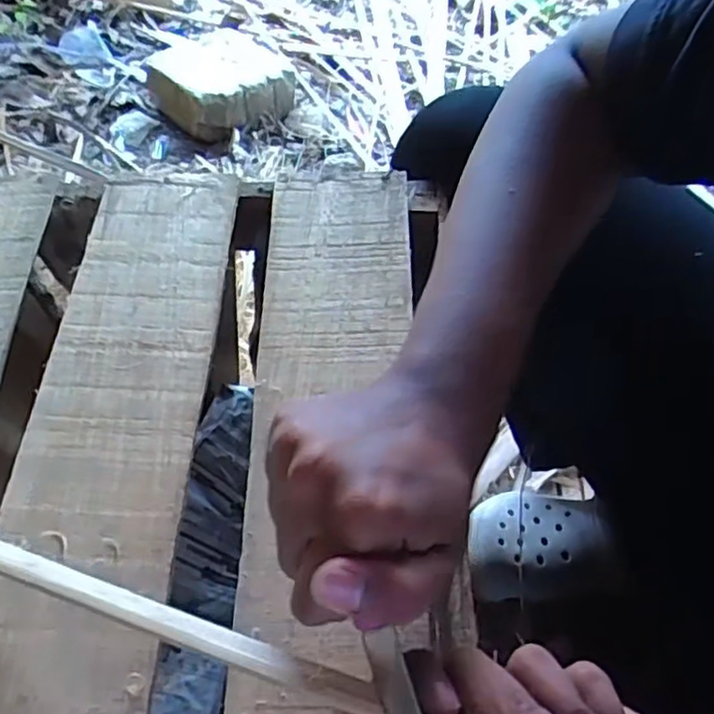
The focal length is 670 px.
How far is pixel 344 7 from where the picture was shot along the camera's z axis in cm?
147.3

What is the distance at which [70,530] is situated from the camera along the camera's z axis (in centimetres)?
33.5

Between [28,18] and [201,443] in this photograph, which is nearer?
[201,443]

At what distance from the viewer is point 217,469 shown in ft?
2.039

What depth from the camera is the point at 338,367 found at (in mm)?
391

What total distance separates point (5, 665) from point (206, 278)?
0.771 feet

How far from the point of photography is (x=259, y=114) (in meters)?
1.166

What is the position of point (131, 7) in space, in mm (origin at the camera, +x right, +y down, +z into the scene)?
(-452, -701, 1344)

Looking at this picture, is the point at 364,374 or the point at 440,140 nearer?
the point at 364,374

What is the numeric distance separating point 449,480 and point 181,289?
0.770 feet

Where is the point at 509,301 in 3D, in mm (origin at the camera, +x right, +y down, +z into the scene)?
(74, -27, 323)

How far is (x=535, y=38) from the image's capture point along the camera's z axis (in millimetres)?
1367

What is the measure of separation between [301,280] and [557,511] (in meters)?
0.403

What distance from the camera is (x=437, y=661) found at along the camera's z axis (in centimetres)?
25.3

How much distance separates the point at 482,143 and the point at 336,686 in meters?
0.299

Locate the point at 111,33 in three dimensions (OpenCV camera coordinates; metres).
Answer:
(-0.481, -0.636, 1.318)

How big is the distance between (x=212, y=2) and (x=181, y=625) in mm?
1483

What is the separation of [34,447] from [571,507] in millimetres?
516

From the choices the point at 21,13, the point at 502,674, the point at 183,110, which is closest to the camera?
the point at 502,674

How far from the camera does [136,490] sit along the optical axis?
347 millimetres

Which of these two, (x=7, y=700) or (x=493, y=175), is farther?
(x=493, y=175)

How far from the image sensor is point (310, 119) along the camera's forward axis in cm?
121.6

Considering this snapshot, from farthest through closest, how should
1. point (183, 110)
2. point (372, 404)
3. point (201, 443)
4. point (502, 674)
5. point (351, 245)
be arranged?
1. point (183, 110)
2. point (201, 443)
3. point (351, 245)
4. point (372, 404)
5. point (502, 674)
